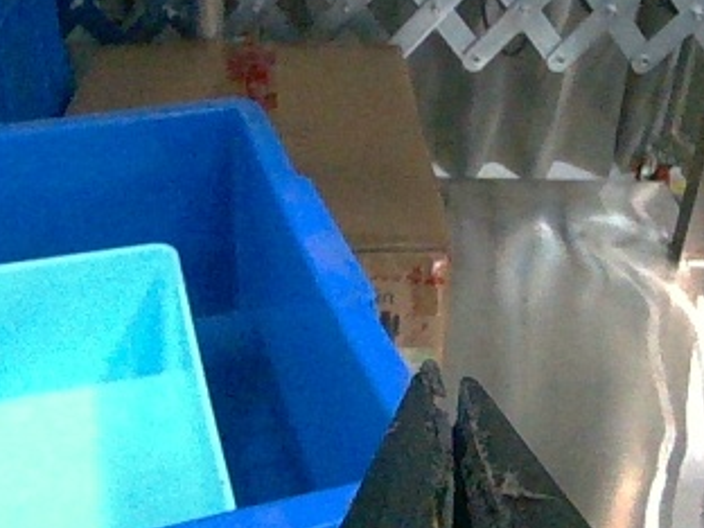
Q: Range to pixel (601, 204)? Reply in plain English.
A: The z-distance from the camera to pixel (601, 204) is 44.8 in.
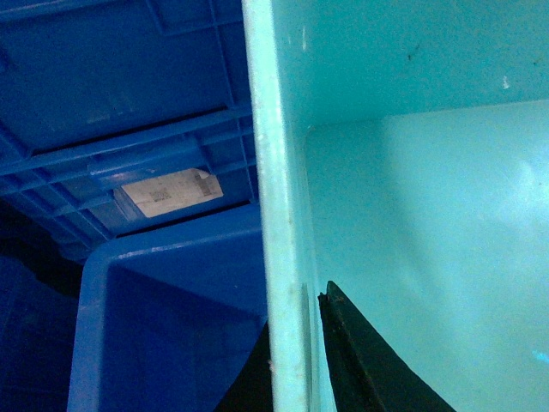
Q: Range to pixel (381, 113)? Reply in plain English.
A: The z-distance from the camera to pixel (381, 113) is 6.0 in.
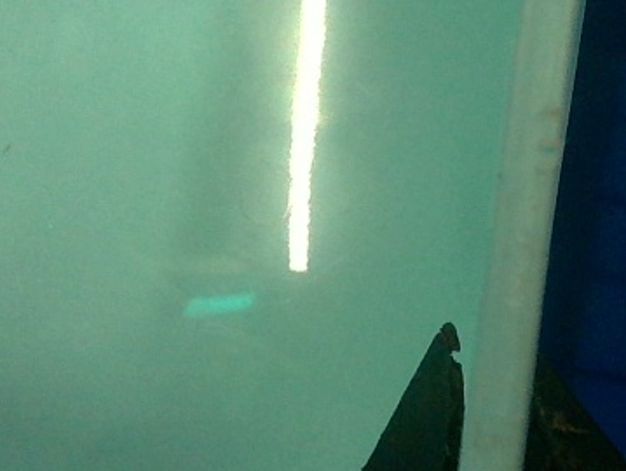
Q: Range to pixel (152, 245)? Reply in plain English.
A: The z-distance from the camera to pixel (152, 245) is 6.9 in.
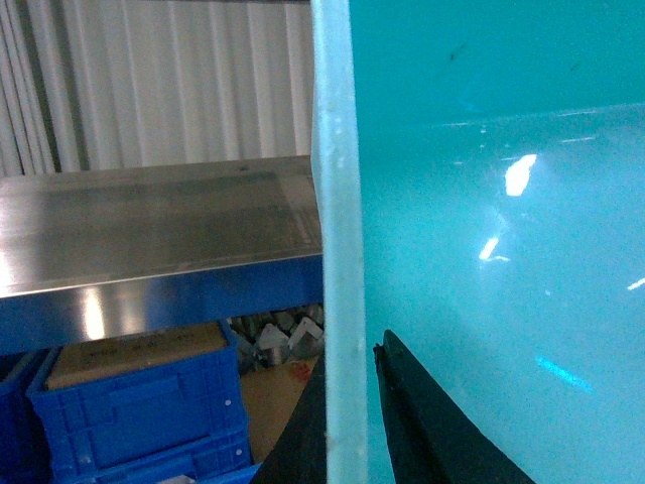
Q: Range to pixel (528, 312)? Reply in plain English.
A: The z-distance from the camera to pixel (528, 312) is 6.3 in.
